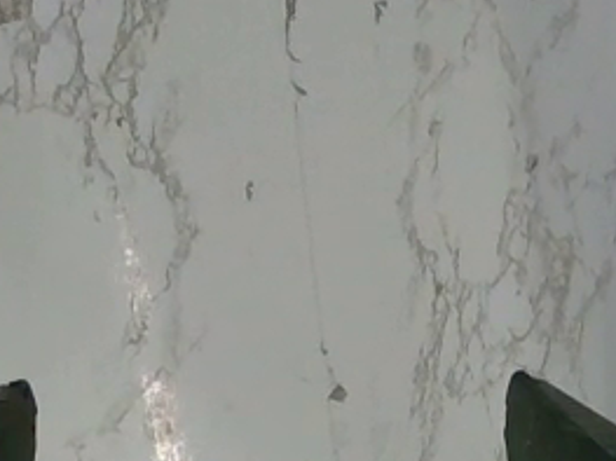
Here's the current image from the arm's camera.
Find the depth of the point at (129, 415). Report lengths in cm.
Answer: ~29 centimetres
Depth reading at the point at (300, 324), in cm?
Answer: ~34 centimetres
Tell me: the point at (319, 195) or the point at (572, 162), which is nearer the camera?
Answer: the point at (319, 195)
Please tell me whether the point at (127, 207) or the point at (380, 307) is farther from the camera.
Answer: the point at (380, 307)
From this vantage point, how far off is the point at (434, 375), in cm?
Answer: ~40 centimetres
